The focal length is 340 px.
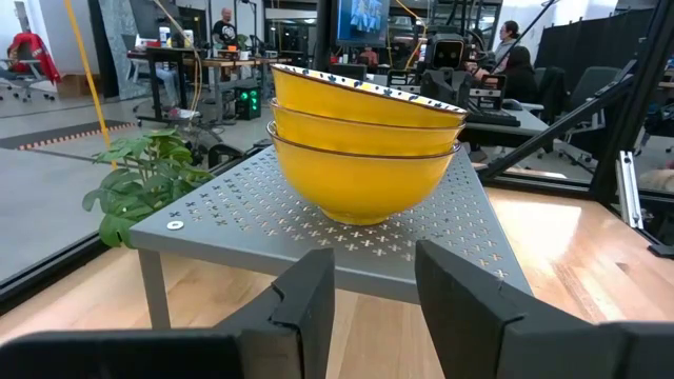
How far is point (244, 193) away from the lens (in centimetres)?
24.9

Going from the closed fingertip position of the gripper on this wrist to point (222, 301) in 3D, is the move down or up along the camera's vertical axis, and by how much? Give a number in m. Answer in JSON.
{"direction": "down", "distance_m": 0.092}

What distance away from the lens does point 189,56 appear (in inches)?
173.74

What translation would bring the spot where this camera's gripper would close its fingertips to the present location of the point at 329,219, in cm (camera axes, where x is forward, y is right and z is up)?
(11.1, -1.7, 0.2)

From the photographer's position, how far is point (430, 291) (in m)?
0.091

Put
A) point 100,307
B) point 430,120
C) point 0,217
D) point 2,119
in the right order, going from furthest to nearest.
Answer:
point 2,119
point 0,217
point 100,307
point 430,120

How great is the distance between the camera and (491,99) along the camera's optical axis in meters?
0.577

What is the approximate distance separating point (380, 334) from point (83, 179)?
3.529 m

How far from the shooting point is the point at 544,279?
1.346 ft

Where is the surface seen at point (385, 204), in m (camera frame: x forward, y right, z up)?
(0.185, 0.025, -0.006)

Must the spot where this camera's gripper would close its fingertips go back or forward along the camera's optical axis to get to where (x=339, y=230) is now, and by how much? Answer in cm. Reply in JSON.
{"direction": "forward", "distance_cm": 9.8}

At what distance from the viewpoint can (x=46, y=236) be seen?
2.119m

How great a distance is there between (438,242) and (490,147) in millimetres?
908

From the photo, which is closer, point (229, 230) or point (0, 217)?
point (229, 230)

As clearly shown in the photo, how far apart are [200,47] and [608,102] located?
16.505 ft

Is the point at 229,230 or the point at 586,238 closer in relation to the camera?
the point at 229,230

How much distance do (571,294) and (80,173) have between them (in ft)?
12.466

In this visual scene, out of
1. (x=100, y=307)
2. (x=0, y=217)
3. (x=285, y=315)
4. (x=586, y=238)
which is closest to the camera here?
(x=285, y=315)

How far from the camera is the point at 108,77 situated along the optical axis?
4.856 m

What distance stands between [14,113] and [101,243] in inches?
233.54

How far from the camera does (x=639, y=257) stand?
1.567 ft

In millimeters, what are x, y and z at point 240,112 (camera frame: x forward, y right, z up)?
(5052, -1474, 1199)

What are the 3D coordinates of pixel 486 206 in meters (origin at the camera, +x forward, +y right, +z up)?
(0.262, 0.112, -0.011)

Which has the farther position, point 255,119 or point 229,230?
point 255,119

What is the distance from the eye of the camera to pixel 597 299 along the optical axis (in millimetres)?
380

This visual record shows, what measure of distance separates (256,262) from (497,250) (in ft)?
0.459

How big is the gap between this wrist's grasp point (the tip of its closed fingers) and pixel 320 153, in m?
0.073
